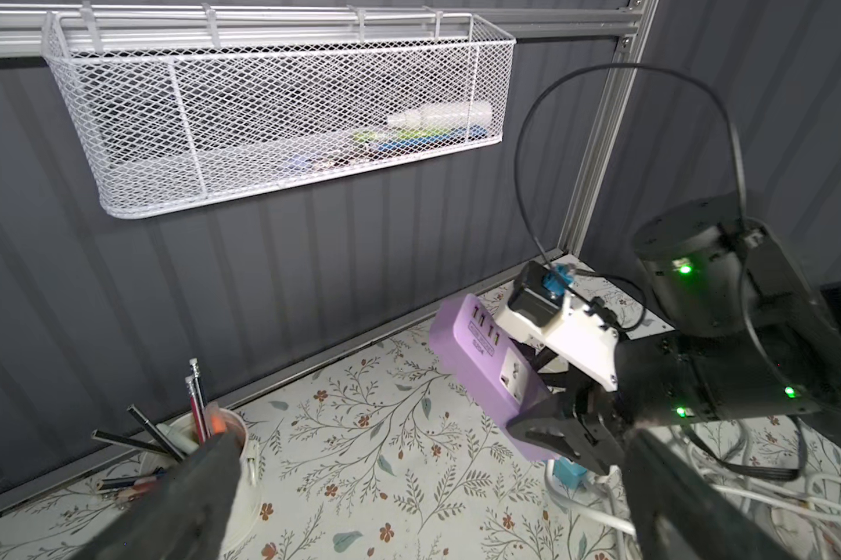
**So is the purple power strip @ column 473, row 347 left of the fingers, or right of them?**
right

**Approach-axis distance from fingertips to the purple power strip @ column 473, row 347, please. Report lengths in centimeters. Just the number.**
18.3

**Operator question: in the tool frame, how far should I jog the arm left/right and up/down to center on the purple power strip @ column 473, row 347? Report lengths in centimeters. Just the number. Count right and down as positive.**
3.7, 13.8

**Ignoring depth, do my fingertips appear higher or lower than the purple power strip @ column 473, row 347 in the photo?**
lower

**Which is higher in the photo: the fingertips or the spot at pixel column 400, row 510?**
the fingertips

